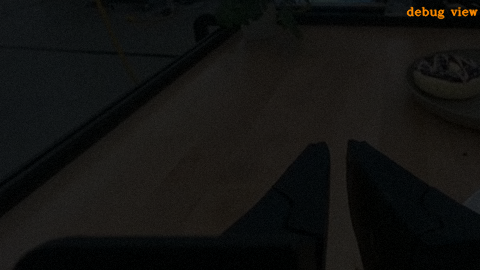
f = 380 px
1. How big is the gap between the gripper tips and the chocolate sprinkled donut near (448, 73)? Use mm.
Around 366 millimetres
